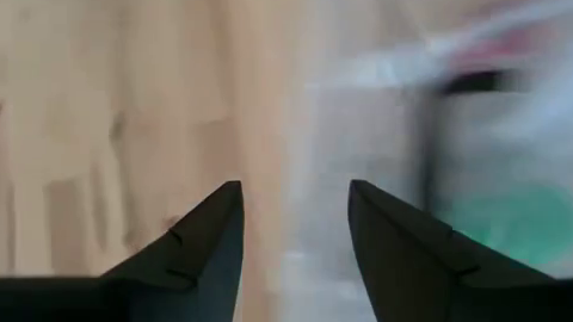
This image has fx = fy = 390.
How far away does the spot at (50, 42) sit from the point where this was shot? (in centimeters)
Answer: Close to 41.0 centimeters.
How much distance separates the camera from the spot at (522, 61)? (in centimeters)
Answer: The depth is 31.6 centimeters.
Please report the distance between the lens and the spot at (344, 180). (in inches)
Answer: It's 13.0 inches away.
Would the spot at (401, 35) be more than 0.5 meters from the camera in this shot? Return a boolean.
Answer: false
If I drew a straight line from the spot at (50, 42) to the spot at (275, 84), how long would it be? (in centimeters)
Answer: Estimated: 26.9 centimeters.
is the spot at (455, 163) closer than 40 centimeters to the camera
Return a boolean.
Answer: true
